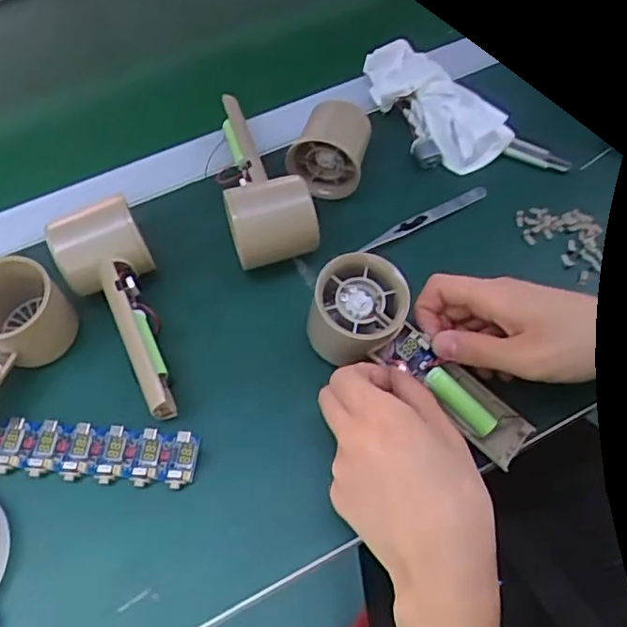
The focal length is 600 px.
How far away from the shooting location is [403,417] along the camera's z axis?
31.4cm

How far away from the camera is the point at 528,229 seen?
448mm

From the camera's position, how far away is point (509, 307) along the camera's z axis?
0.359 metres

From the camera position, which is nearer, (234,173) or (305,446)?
(305,446)

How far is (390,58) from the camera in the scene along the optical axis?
523 millimetres

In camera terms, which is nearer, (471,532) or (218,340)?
(471,532)

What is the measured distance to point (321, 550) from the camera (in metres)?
0.344

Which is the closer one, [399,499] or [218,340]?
[399,499]

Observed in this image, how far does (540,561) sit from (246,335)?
254 mm

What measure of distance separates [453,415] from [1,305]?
30.1 cm

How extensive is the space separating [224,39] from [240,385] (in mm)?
829

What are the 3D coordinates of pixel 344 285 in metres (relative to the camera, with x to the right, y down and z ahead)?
(0.019, -0.017, 0.370)

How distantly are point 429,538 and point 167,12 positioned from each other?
32.68 inches

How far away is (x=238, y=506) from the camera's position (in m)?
0.360

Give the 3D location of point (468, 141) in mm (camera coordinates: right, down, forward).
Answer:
(122, -136, 475)

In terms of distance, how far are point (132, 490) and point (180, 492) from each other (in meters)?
0.029

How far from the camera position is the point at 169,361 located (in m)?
0.403

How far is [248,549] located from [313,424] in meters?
0.085

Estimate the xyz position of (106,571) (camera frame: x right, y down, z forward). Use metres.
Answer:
(-0.117, 0.146, 0.344)

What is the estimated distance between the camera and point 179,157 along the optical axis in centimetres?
49.3

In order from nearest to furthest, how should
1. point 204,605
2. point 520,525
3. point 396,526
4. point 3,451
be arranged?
point 396,526, point 204,605, point 3,451, point 520,525

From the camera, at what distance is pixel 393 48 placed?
0.529 meters

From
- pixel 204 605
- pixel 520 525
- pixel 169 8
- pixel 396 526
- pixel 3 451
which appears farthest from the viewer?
pixel 169 8
